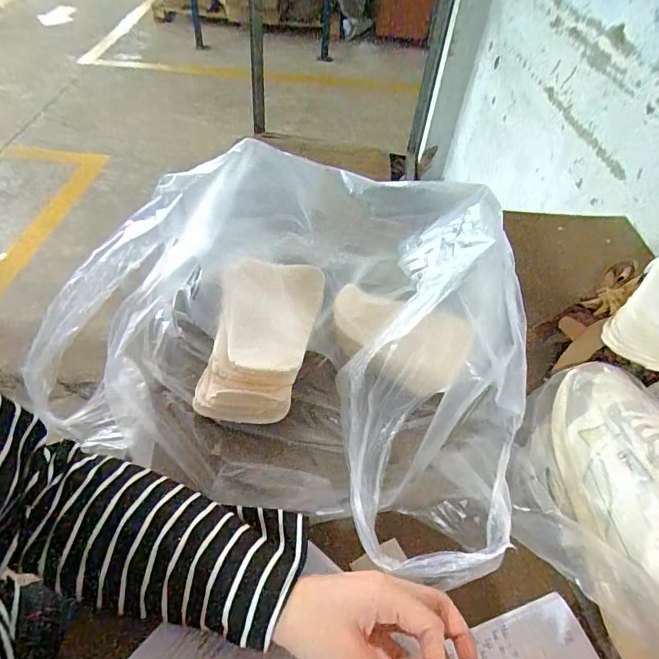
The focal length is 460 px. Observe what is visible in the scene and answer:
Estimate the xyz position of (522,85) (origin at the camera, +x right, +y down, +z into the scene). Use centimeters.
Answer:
(48.4, -61.1, 114.1)

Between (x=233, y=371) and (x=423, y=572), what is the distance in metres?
0.24

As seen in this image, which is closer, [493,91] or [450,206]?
[450,206]

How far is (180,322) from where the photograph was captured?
1.752 ft

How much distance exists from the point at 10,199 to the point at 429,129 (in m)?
1.59

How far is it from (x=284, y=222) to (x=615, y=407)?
39.7 centimetres

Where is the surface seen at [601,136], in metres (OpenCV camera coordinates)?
(0.497, -0.353, 0.835)

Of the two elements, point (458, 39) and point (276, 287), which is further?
point (458, 39)

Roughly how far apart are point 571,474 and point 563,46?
3.102ft

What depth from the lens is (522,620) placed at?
367mm

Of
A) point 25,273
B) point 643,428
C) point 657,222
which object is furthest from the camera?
point 25,273

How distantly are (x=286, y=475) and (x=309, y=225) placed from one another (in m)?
0.29

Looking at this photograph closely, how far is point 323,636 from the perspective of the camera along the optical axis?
0.999 ft

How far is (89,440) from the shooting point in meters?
0.46

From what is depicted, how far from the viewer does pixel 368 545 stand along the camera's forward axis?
0.36 metres

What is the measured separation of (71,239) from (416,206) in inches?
59.25

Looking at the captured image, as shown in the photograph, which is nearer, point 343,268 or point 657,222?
point 343,268

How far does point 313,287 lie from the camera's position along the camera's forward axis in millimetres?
503

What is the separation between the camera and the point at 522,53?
3.677 ft

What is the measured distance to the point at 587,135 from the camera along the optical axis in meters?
0.87

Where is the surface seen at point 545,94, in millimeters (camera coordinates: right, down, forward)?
(497, -541, 1051)

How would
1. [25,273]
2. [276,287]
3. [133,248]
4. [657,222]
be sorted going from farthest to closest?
[25,273] → [657,222] → [276,287] → [133,248]

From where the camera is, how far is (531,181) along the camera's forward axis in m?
1.08
